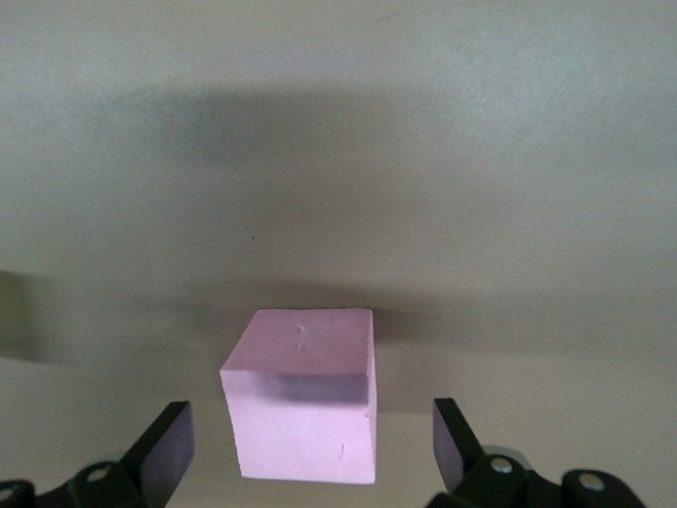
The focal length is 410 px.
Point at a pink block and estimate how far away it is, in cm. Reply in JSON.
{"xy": [299, 375], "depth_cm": 16.8}
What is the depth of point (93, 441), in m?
0.275
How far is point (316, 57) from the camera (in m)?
0.182
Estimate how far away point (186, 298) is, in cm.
23.0
